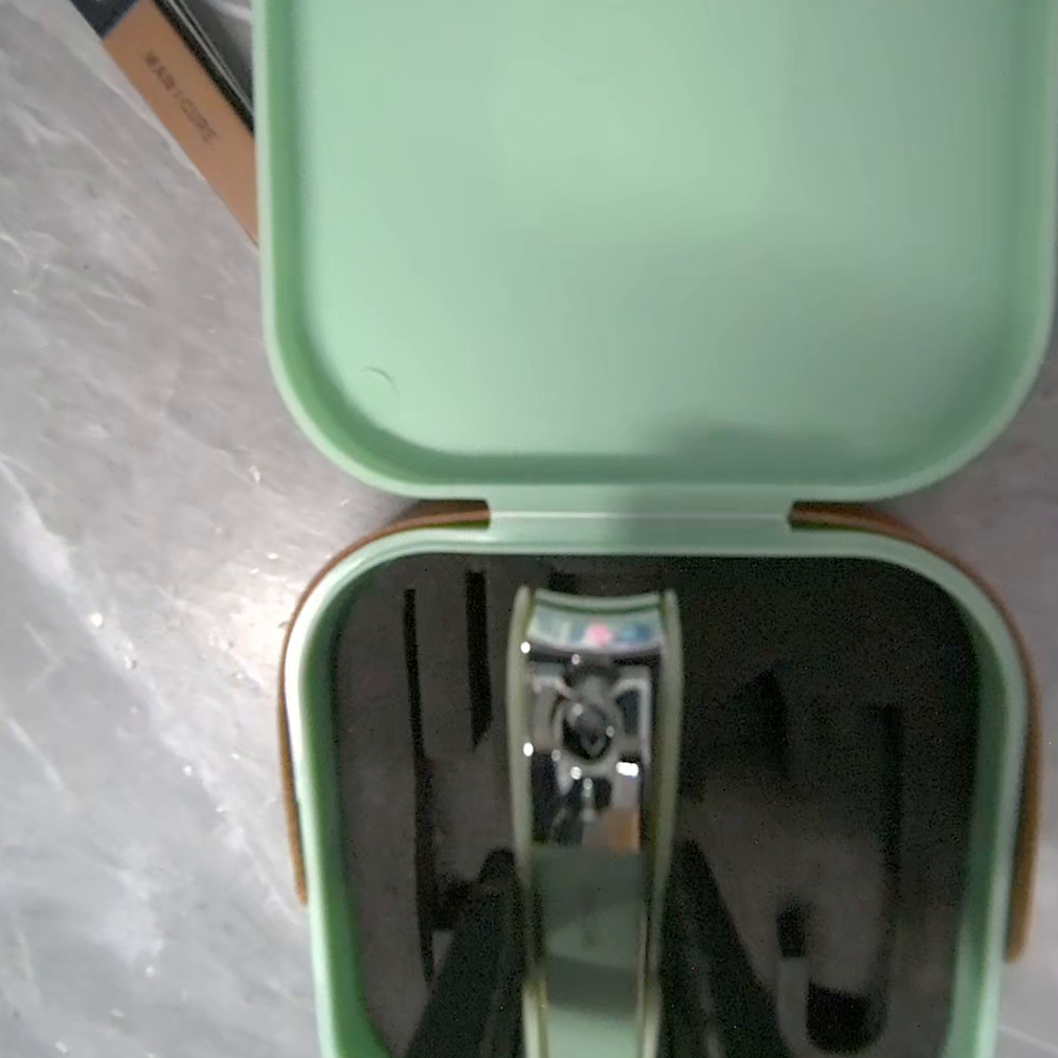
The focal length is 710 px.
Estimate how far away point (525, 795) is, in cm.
7.9
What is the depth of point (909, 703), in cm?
10.6
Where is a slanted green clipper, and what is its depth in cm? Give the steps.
Pixel: (592, 652)
Edges: (516, 853), (670, 853)
Size in the image = 670 - 516 = 154 px
Physical size ≈ 1.7 cm
Depth = focal length · physical size / size in the image = 710 · 1.7 / 154 = 7.8 cm
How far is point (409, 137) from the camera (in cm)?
10.2
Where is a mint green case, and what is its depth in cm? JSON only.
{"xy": [656, 133], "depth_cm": 9.9}
